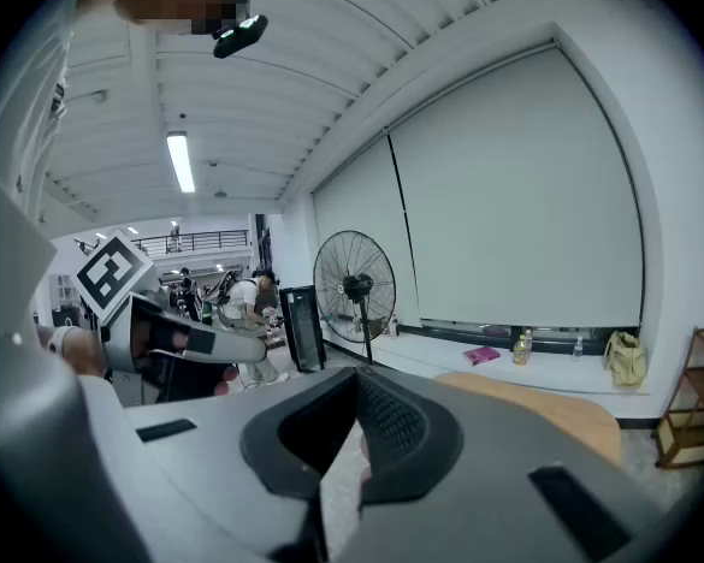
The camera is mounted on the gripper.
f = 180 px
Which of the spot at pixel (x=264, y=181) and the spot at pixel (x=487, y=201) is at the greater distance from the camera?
the spot at pixel (x=264, y=181)
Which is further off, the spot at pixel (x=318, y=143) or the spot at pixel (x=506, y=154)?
the spot at pixel (x=318, y=143)
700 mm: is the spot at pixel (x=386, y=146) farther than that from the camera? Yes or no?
yes
